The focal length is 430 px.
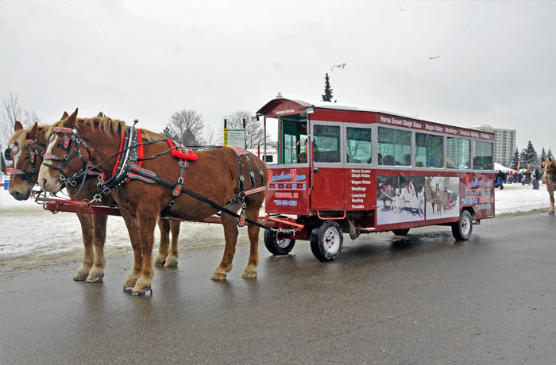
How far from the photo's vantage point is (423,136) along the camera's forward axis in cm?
923

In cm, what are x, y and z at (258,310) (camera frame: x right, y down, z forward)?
(-21, 138, 465)

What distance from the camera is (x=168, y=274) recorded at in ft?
21.0

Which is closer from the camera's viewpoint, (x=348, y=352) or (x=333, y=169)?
(x=348, y=352)

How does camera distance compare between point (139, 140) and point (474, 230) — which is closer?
point (139, 140)

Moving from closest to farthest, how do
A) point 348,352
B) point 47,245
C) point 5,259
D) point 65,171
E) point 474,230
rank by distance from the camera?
point 348,352 → point 65,171 → point 5,259 → point 47,245 → point 474,230

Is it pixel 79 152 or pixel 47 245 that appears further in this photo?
pixel 47 245

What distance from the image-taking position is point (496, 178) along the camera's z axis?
42531 mm

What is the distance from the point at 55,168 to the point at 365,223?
5321 mm

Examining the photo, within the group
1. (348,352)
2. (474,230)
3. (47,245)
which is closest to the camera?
(348,352)

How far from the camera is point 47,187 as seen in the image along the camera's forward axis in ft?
16.2

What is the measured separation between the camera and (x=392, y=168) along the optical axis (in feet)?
27.3

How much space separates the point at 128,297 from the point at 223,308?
1.27 m

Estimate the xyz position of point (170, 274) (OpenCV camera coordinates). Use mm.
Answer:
(-1592, 1369, 6414)

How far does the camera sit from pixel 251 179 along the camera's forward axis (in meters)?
6.48

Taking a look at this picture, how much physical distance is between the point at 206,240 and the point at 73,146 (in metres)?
5.27

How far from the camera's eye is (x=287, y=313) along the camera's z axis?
179 inches

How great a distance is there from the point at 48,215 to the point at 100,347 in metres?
11.5

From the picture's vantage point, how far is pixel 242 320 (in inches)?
171

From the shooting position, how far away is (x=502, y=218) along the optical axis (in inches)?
613

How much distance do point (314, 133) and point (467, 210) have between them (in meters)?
5.42

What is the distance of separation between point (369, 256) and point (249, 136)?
4794cm

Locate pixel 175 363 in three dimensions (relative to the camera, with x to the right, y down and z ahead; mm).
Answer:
(-783, 1376, 3303)
